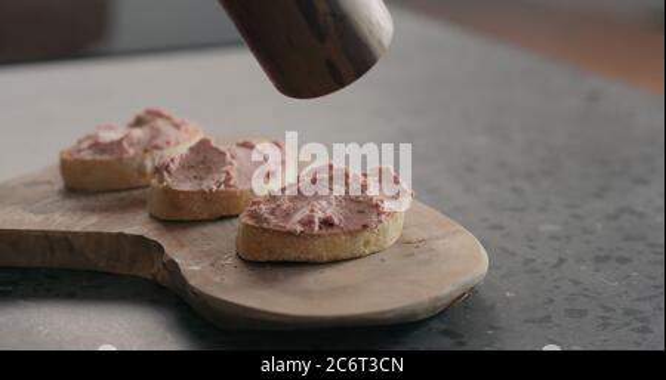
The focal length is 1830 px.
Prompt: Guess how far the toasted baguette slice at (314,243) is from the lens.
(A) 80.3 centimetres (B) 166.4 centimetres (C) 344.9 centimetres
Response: A

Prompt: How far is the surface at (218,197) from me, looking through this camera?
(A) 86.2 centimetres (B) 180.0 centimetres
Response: A

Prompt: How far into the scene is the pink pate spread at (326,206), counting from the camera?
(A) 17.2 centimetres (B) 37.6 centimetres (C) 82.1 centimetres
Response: C

